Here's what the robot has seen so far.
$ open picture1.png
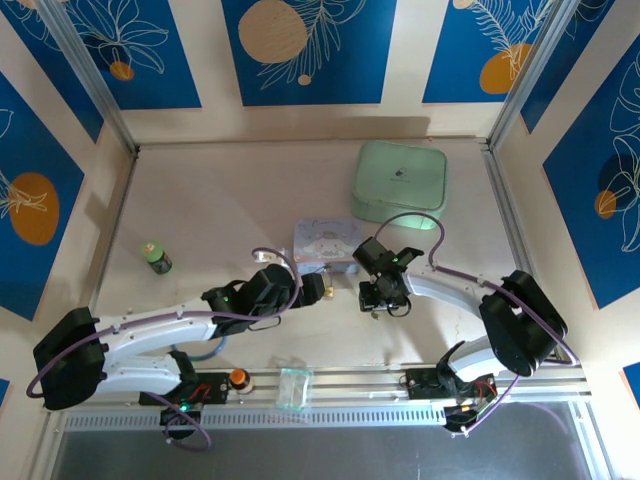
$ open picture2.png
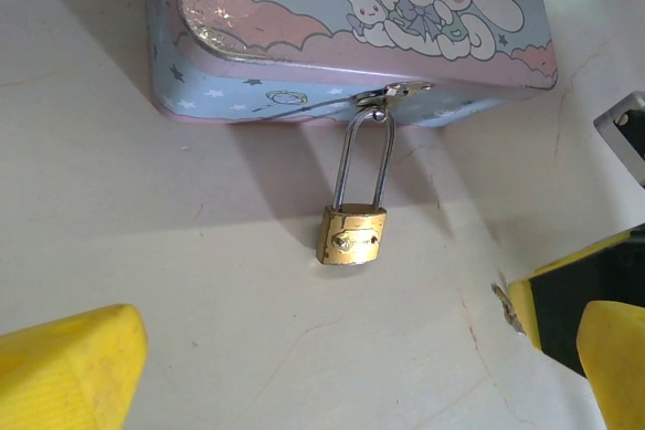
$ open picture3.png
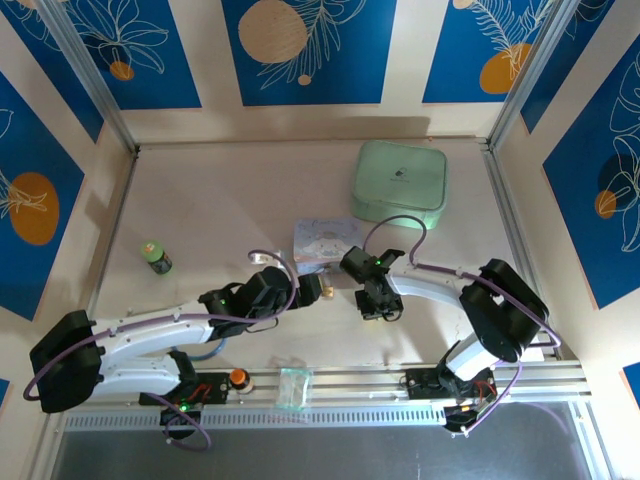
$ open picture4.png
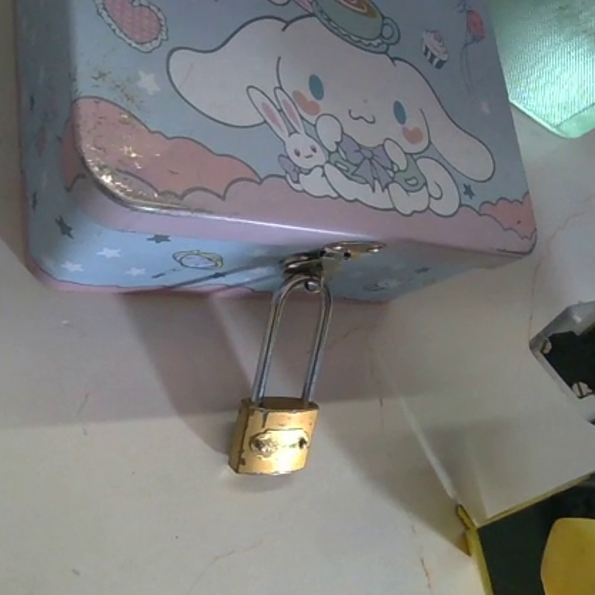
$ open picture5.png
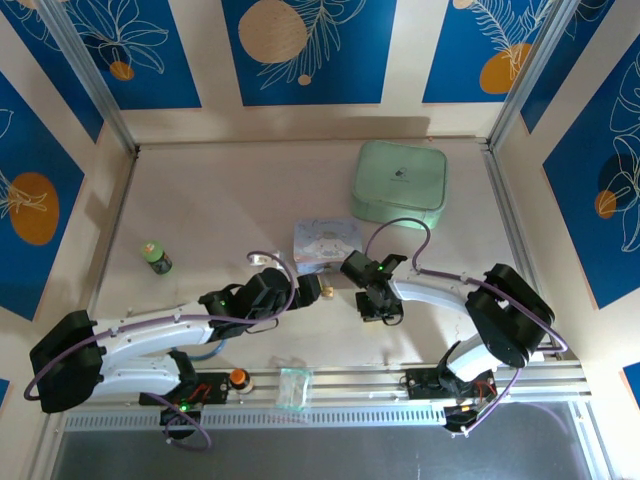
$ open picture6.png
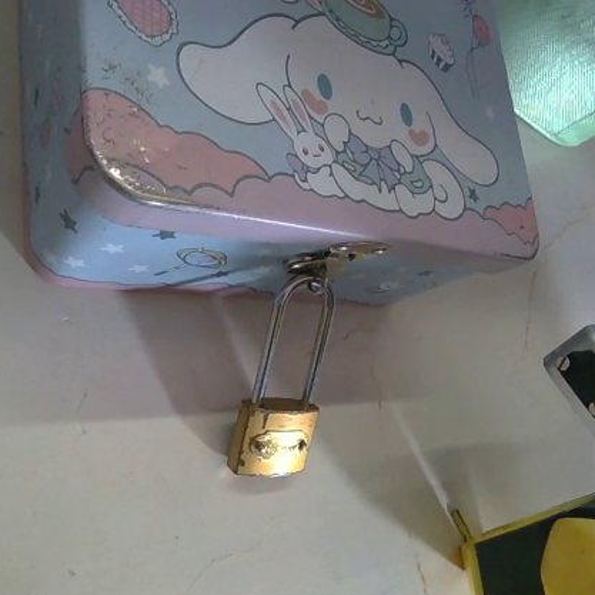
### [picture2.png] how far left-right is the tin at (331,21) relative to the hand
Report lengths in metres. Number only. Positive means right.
-0.009

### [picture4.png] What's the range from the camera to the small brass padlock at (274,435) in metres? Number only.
0.198

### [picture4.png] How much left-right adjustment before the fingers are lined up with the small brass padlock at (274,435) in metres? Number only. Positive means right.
0.005

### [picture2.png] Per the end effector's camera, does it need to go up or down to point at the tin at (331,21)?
up

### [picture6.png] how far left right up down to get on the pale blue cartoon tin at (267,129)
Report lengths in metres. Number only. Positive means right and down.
0.002, -0.058

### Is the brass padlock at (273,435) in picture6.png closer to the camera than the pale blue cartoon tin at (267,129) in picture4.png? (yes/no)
No.

